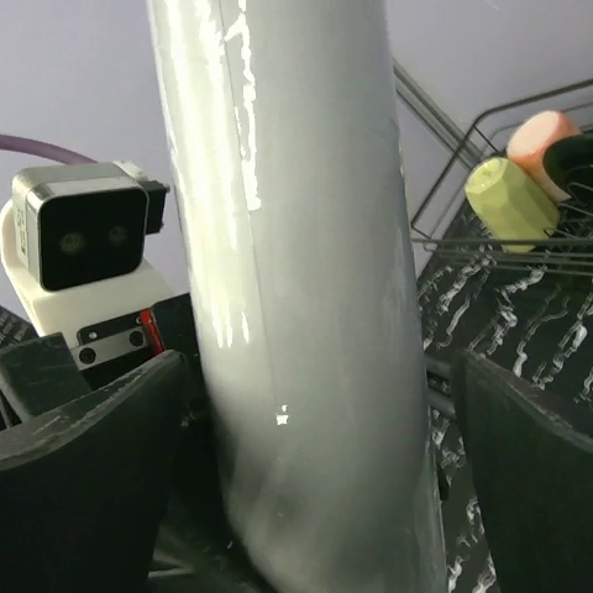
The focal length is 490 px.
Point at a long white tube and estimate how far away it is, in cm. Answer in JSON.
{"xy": [277, 87], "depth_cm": 11.1}
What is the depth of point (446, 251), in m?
0.811
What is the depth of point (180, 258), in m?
0.725
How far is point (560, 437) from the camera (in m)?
0.082
